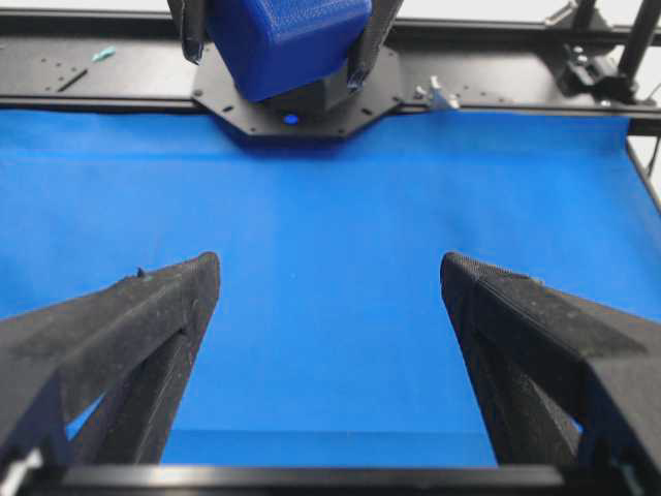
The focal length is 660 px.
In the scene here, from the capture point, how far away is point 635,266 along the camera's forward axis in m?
0.512

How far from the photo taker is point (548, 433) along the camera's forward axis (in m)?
0.124

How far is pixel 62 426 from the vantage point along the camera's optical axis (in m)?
0.093

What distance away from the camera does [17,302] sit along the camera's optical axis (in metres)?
0.468

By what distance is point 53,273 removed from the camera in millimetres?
488

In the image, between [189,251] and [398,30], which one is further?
[398,30]

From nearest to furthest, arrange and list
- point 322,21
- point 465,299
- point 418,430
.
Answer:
point 465,299, point 322,21, point 418,430

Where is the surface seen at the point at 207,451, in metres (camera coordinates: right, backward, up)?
(-0.067, -0.394, -0.124)

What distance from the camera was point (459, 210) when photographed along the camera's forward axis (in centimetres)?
55.0

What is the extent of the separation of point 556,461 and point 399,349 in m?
0.333

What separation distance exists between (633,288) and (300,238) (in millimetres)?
257

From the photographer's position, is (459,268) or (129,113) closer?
(459,268)

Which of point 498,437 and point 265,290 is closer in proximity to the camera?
point 498,437

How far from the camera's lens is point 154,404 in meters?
0.132

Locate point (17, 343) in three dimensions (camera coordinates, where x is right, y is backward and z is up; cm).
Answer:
(-4.7, -10.1, -1.5)

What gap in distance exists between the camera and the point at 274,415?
41.2 centimetres

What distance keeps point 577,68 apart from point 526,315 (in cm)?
67.2

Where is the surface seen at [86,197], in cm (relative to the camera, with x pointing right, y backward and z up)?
(-19.3, -54.5, 3.8)

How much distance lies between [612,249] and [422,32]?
1.141 feet

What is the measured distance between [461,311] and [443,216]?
40.5cm

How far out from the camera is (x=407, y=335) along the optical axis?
18.09 inches

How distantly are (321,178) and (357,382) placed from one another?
0.205 metres

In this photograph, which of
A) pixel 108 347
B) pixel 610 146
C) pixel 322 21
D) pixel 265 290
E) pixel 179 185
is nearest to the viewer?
pixel 108 347
